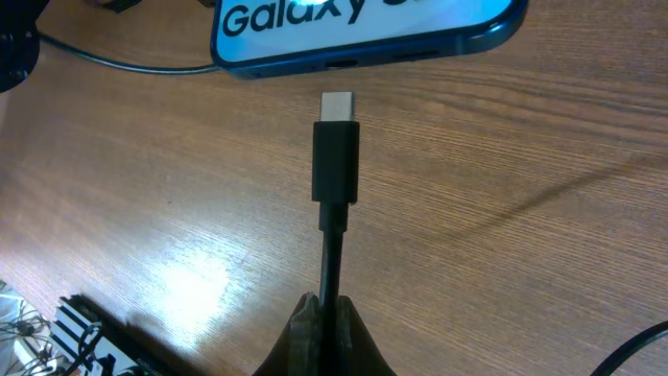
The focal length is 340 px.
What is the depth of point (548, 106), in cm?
23.9
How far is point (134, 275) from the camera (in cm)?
41.5
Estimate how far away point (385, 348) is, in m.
0.270
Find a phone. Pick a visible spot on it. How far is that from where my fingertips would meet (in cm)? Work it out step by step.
Where the fingertips would meet: pixel (330, 311), depth ≈ 9.5 cm
Phone: pixel (277, 37), depth ≈ 8.4 cm
Ahead = object depth − fingertip depth = 8.4 − 9.5 = -1.1 cm
Right of the fingertips ≈ -1.3 cm
Down from the fingertips ≈ -7.2 cm
Straight-line distance = √(ahead² + right² + down²) = √((-1.1)² + (-1.3)² + (-7.2)²) = 7.4 cm
